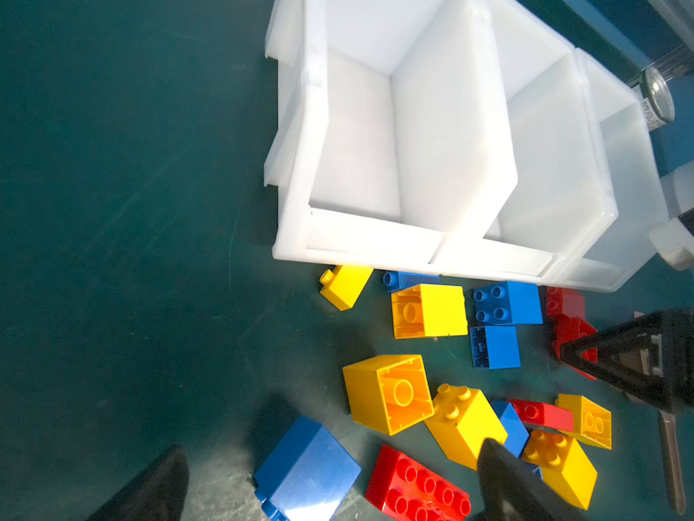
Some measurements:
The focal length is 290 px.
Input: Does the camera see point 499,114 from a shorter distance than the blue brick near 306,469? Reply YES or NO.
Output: NO
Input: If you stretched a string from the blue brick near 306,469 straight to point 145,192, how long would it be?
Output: approximately 15.4 cm
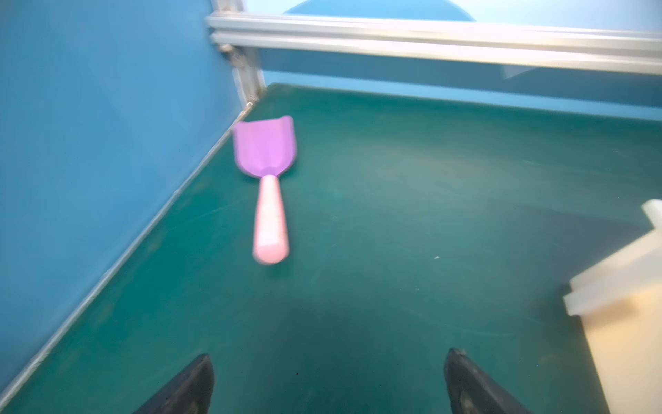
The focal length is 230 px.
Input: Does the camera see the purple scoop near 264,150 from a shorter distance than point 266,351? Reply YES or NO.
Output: NO
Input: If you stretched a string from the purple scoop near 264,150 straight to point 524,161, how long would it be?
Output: approximately 30.4 cm
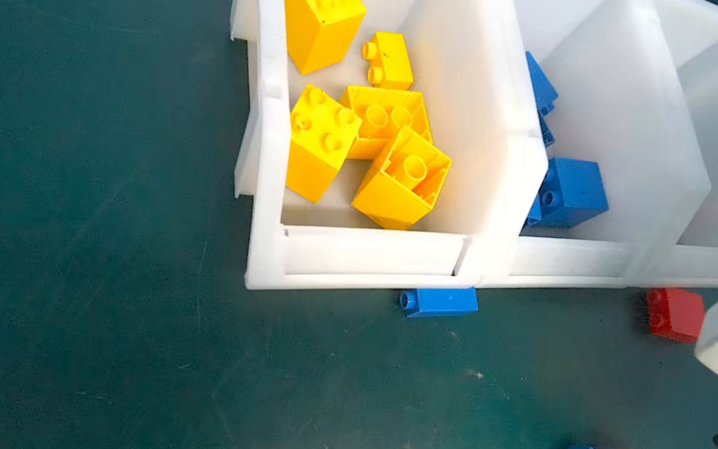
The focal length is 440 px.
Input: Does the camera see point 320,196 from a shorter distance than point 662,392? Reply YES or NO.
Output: YES
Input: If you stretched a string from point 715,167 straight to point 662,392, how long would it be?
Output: approximately 16.2 cm
